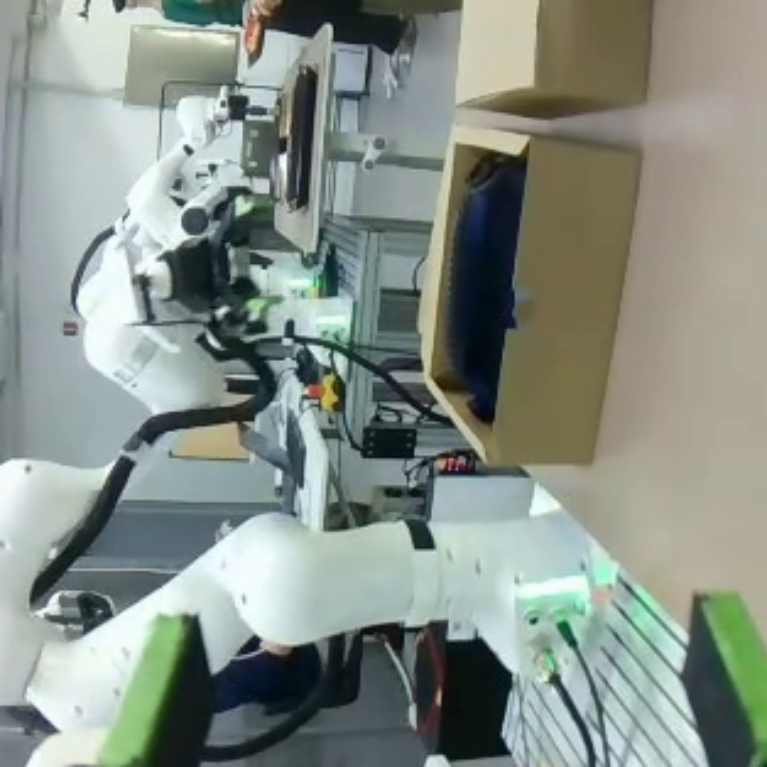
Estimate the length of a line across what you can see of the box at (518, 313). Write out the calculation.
Physical size ≈ 23.5 cm
Endpoints: (496, 463), (545, 138)
Apparent size = √((545 − 496)² + (463 − 138)²) = 329 px
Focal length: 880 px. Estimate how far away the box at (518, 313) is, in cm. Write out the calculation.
Depth = focal length × physical size / apparent size = 880 × 23.5 / 329 = 62.9 cm
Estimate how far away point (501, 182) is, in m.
0.662
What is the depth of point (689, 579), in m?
0.516
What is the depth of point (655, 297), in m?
0.570
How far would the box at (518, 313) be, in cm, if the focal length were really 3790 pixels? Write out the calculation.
Depth = focal length × physical size / apparent size = 3790 × 23.5 / 329 = 270.7 cm
